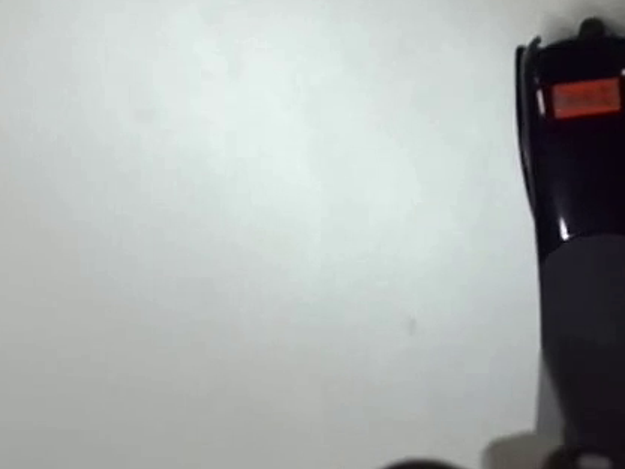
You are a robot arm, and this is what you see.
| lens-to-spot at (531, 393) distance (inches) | 12 |
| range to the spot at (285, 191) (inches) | 13 |
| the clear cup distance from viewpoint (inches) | not found |
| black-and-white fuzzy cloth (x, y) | no black-and-white fuzzy cloth in view |
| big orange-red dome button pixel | not in the image |
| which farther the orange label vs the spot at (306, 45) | spot at (306, 45) |
